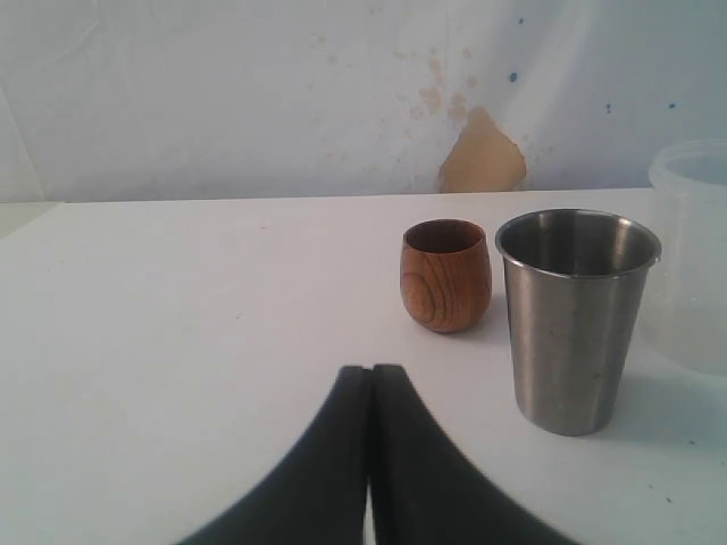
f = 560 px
1. What's the actual width across the wooden cup at pixel [445, 276] (centimeters)?
7.1
2. Camera distance of the wooden cup at pixel [445, 276] (centimeters)?
42.1
3. distance camera the steel cup at pixel [574, 319]
Give it in centimeters.
30.4
